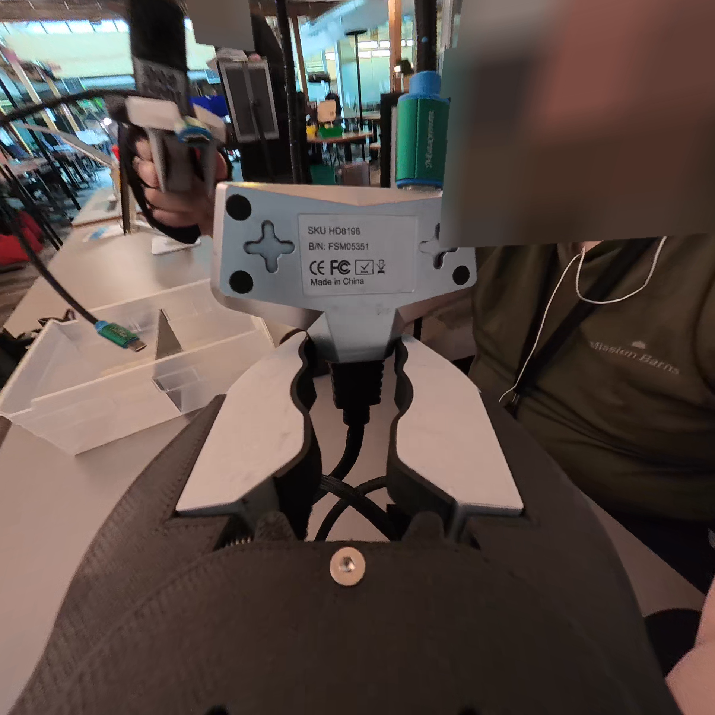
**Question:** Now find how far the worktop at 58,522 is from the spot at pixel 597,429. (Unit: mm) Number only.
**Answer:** 602

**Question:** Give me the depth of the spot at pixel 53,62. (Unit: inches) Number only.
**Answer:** 169.8

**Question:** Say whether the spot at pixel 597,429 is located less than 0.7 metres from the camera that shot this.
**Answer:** Yes.

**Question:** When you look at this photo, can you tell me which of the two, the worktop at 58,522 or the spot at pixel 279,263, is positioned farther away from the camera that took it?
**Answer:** worktop at 58,522

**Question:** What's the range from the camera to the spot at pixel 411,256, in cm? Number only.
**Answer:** 10.8

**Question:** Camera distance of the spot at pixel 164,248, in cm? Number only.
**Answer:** 109.1

